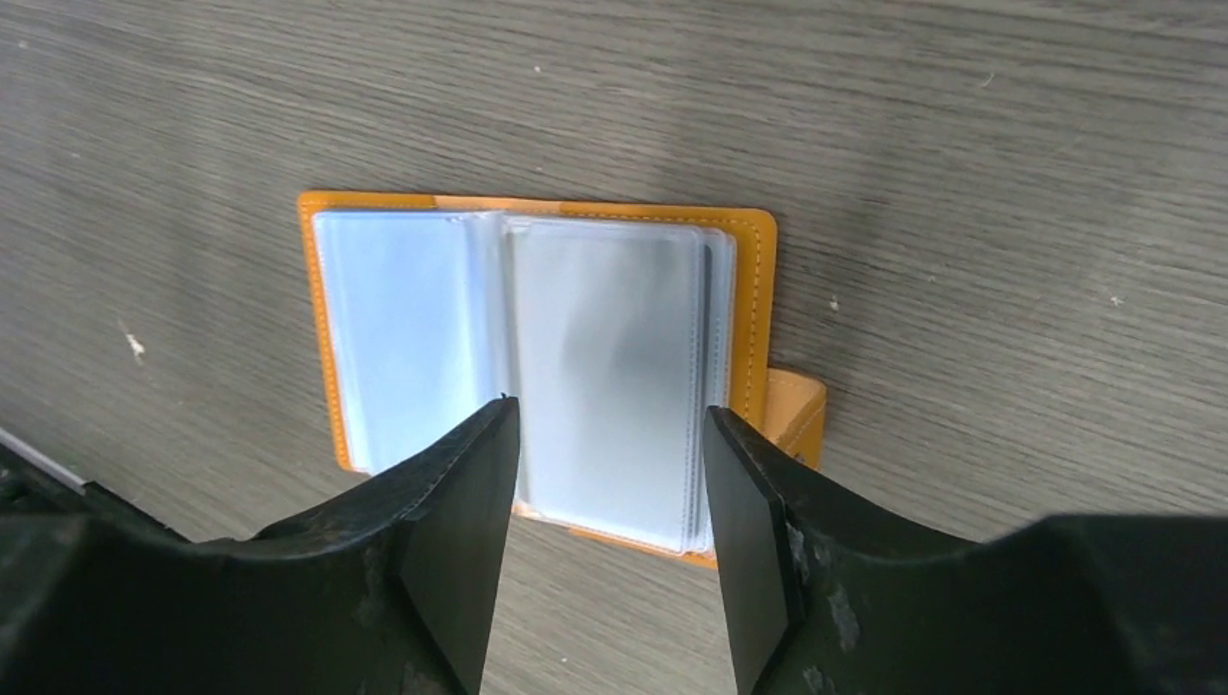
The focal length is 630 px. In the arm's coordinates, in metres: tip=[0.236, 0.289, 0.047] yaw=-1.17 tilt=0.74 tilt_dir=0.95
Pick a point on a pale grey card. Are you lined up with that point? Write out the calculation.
Pale grey card: at (608, 349)
Going straight down, the gripper lands at: (648, 387)
Error right in the picture ≈ -0.012 m
Error up in the picture ≈ 0.010 m
Picture right, in the arm's axes = (cos(yaw), sin(yaw)) = (cos(-1.17), sin(-1.17)) = (0.390, -0.921)
Picture up, in the arm's axes = (-sin(yaw), cos(yaw)) = (0.921, 0.390)
Move = error right × picture right + error up × picture up = -0.012 × (0.390, -0.921) + 0.010 × (0.921, 0.390) = (0.005, 0.015) m
Target = tip + move = (0.236, 0.289) + (0.005, 0.015) = (0.241, 0.304) m
Length of the move = √(0.005² + 0.015²) = 0.016 m
Lined up (within 0.02 m)? 0.016 < 0.02, so yes
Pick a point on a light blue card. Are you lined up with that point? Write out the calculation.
Light blue card: at (397, 333)
Going straight down, the gripper lands at: (648, 387)
Error right in the picture ≈ -0.087 m
Error up in the picture ≈ 0.007 m
Picture right, in the arm's axes = (cos(yaw), sin(yaw)) = (cos(-1.17), sin(-1.17)) = (0.390, -0.921)
Picture up, in the arm's axes = (-sin(yaw), cos(yaw)) = (0.921, 0.390)
Move = error right × picture right + error up × picture up = -0.087 × (0.390, -0.921) + 0.007 × (0.921, 0.390) = (-0.027, 0.083) m
Target = tip + move = (0.236, 0.289) + (-0.027, 0.083) = (0.209, 0.372) m
Length of the move = √((-0.027)² + 0.083²) = 0.087 m
Lined up (within 0.02 m)? 0.087 ≥ 0.02, so no
